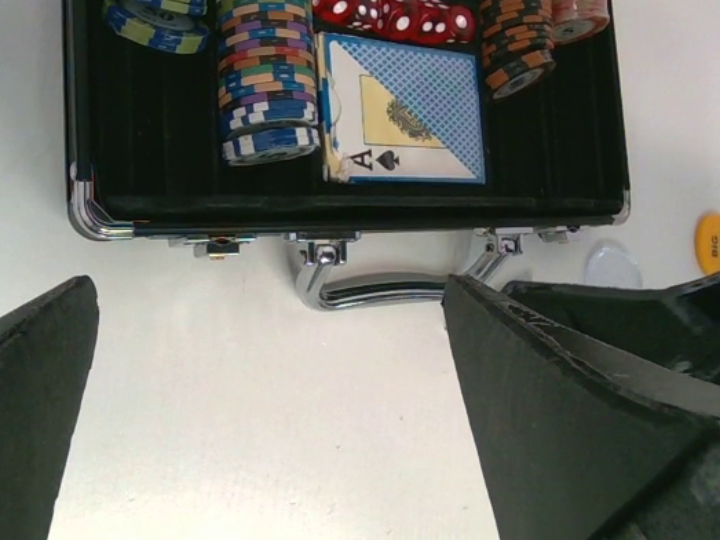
Relative to my fingers, the case handle at [369, 291] is on my right.
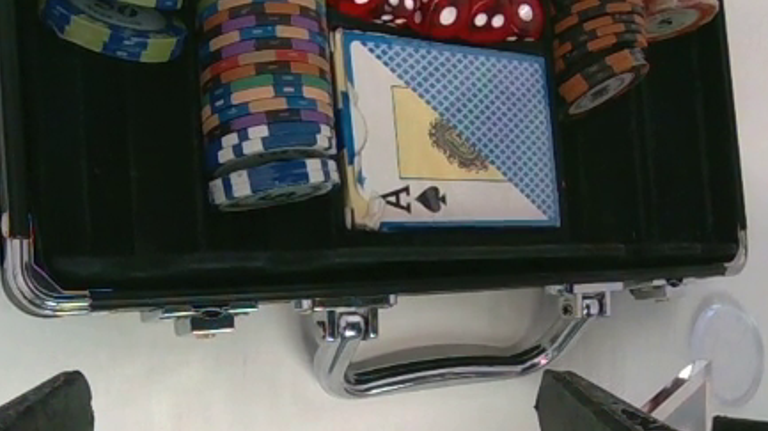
Relative to my fingers, the case handle is on my right.
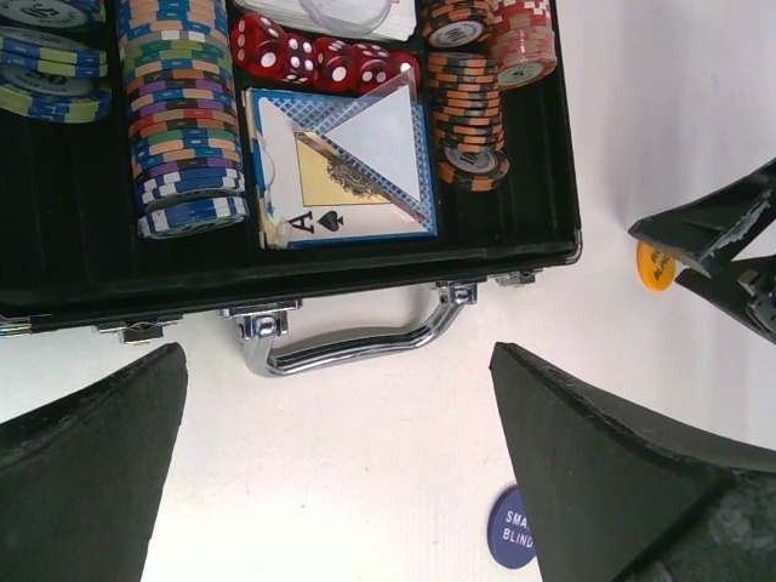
Relative to my fingers, the case handle is on my left.
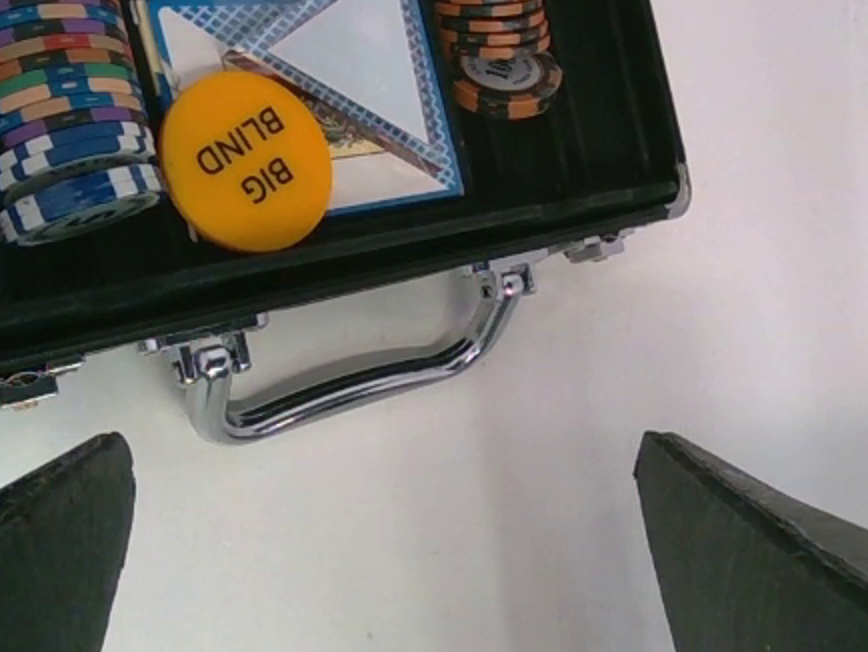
Relative to my fingers, the chrome handle at [233, 423] is on my left.
